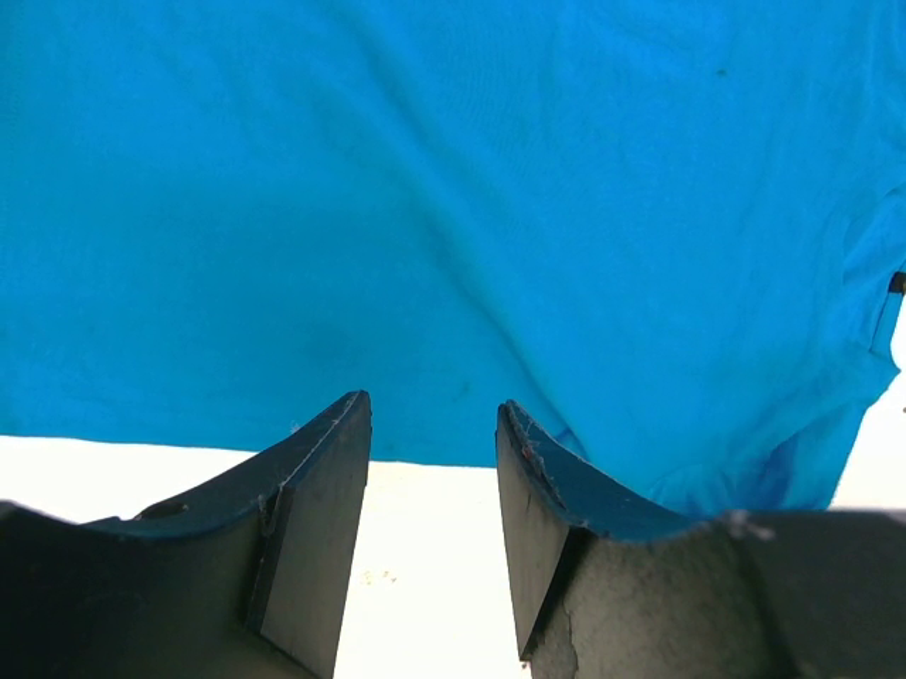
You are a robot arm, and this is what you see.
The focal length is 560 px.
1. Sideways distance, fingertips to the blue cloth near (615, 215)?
right by 100 millimetres
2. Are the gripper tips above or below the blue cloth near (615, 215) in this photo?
below
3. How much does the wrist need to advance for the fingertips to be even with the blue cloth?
190 millimetres
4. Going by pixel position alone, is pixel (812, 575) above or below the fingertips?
below
